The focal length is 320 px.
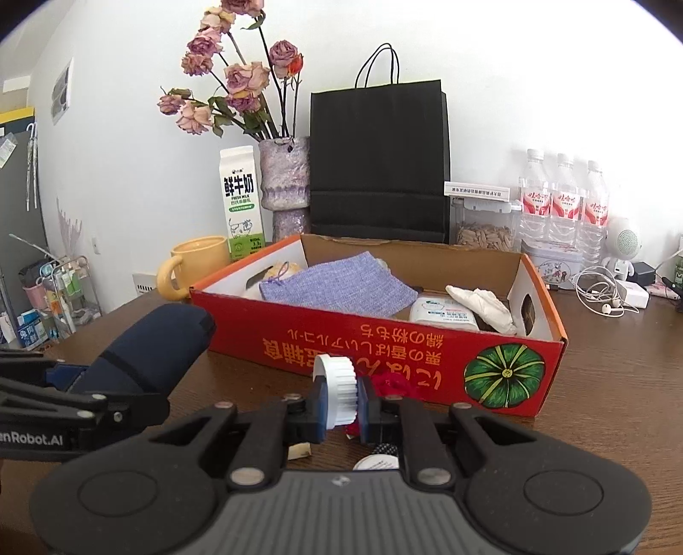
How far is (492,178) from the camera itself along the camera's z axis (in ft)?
1.736

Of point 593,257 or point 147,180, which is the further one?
point 147,180

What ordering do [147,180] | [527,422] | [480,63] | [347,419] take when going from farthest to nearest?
[147,180] → [480,63] → [527,422] → [347,419]

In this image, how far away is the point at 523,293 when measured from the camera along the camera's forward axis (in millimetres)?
317

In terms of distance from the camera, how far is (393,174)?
50.3 cm

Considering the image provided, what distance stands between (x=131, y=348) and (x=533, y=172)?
630 millimetres

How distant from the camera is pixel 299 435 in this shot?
3.55 inches

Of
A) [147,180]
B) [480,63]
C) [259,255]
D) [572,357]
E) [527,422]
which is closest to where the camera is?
[527,422]

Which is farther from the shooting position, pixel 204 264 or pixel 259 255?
pixel 204 264

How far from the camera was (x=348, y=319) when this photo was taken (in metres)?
0.227

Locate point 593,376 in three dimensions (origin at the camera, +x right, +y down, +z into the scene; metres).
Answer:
(0.248, 0.068, 0.236)

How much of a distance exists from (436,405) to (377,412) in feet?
0.514

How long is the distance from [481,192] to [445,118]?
0.156 m

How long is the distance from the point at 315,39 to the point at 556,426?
2.657 feet

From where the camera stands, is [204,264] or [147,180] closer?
[204,264]

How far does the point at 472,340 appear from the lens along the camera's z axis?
0.197m

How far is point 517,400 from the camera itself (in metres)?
0.203

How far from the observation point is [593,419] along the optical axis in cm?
19.0

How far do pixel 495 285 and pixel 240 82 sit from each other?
529 millimetres

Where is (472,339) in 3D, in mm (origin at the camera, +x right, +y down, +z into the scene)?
(86, 21, 197)

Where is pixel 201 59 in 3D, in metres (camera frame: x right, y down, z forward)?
(-0.286, -0.505, 0.448)

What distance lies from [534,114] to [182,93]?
2.412ft

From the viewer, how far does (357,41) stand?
50.1 cm
